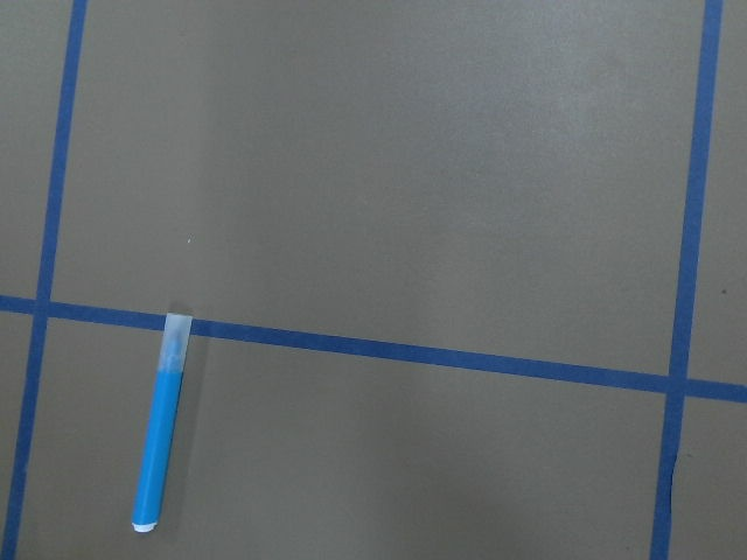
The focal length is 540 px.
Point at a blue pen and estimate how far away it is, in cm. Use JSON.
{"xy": [146, 512], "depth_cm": 32.2}
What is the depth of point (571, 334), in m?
0.32
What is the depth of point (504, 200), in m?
0.32
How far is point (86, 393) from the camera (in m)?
0.34
